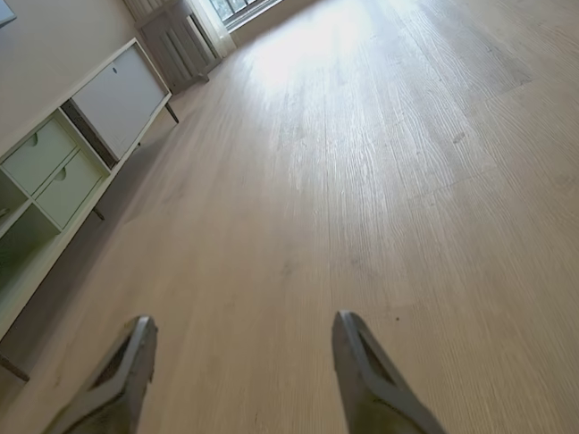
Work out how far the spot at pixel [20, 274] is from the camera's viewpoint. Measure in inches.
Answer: Looks like 54.6 inches.
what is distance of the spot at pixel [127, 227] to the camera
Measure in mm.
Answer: Approximately 1766 millimeters.
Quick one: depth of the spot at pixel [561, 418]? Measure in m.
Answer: Its depth is about 0.533 meters.
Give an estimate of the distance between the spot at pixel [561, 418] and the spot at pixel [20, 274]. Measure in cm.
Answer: Approximately 149.6 centimeters.
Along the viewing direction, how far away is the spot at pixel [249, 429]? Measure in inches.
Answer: Somewhere near 28.3 inches.
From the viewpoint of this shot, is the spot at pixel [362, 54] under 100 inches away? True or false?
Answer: true
